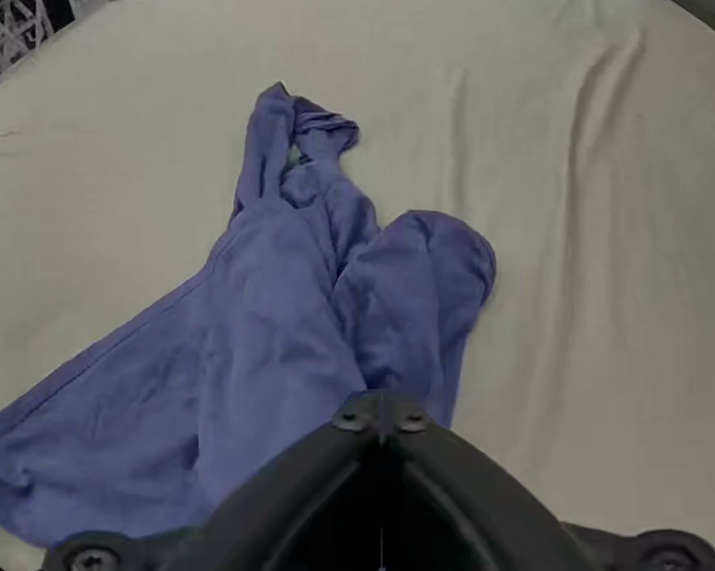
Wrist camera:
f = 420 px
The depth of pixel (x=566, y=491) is 8.3 inches.
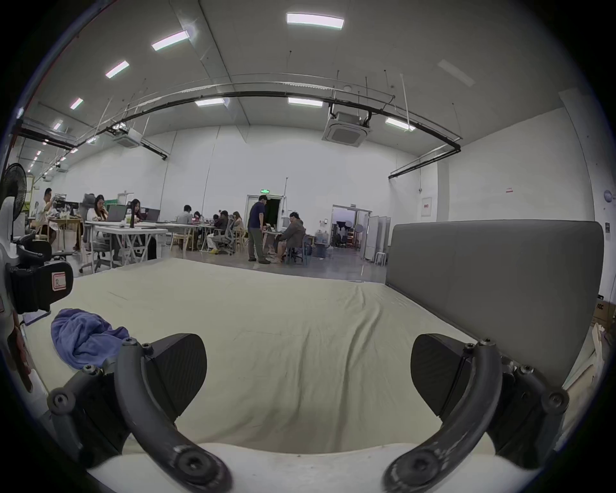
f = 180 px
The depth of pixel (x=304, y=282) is 49.9 inches.
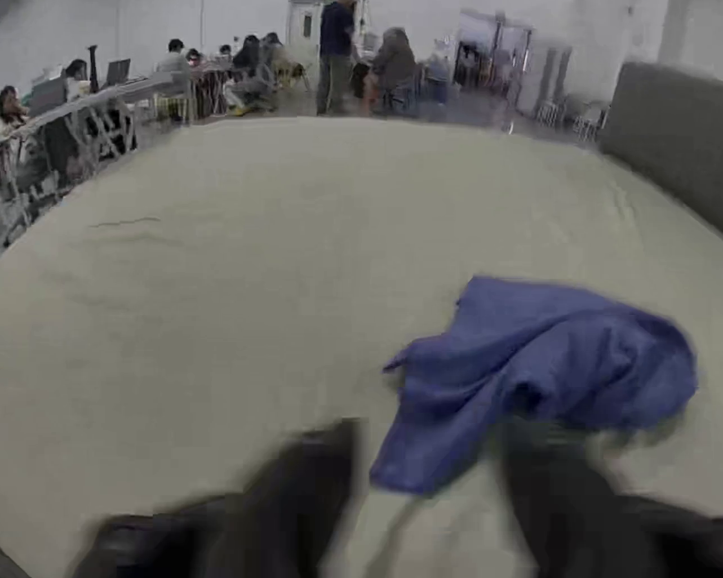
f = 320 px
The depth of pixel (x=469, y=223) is 19.3 inches.
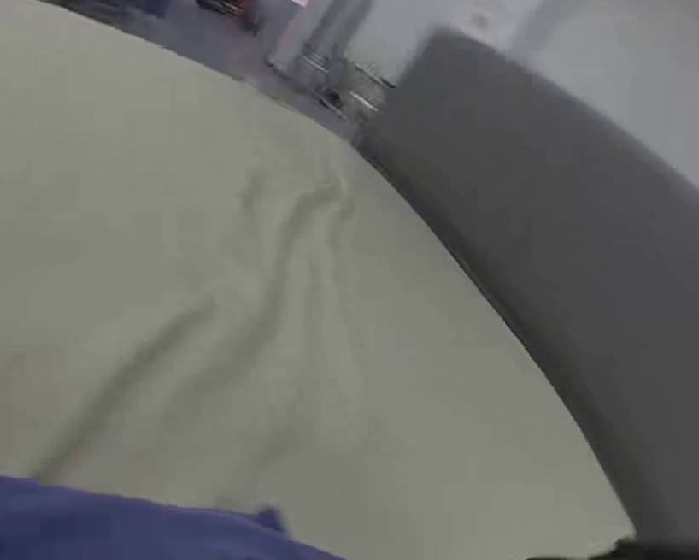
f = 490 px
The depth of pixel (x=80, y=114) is 20.9 inches.
